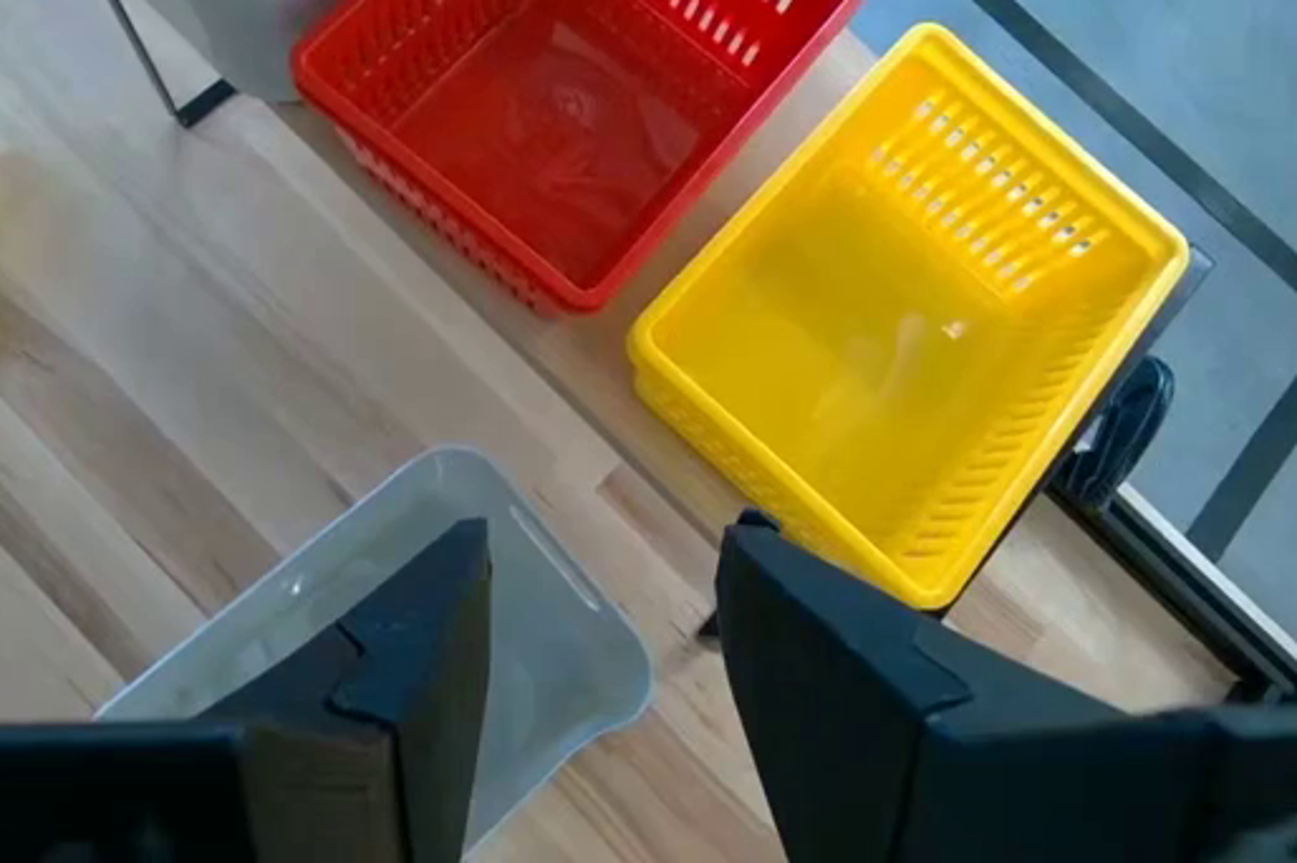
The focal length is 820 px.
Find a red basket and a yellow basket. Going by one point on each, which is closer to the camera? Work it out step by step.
Red basket: pixel (543, 84), depth ≈ 34.5 cm
Yellow basket: pixel (879, 346), depth ≈ 30.1 cm
Depths: 30.1 < 34.5
Answer: yellow basket
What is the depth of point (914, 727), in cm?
6.1
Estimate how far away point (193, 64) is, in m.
0.454
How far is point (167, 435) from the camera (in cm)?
40.6
